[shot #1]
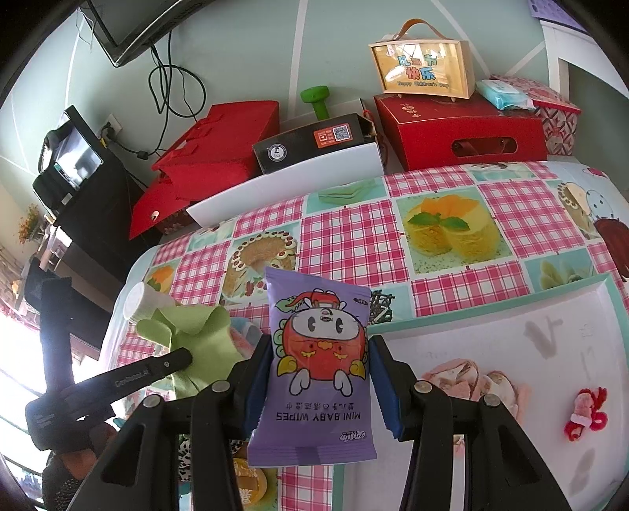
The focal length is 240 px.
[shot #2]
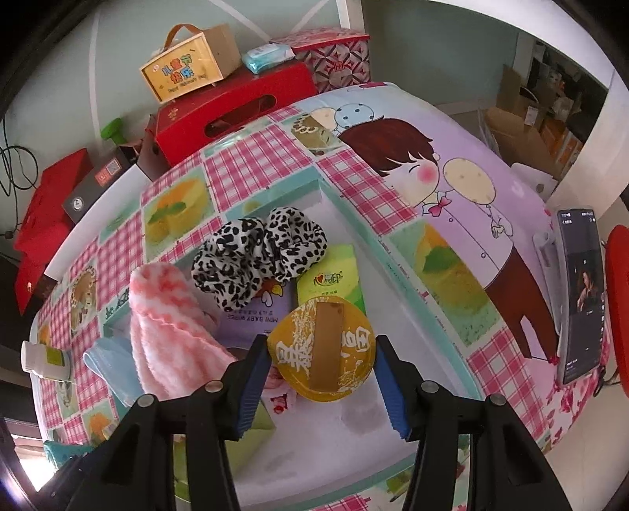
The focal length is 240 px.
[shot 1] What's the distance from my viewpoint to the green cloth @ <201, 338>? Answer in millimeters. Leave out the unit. 210
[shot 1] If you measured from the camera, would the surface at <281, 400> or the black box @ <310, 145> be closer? surface at <281, 400>
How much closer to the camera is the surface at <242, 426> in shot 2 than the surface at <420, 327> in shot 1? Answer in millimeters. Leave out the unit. 116
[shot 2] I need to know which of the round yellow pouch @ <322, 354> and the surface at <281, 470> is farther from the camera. surface at <281, 470>
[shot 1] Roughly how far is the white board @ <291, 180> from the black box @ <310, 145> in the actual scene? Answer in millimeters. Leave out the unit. 71
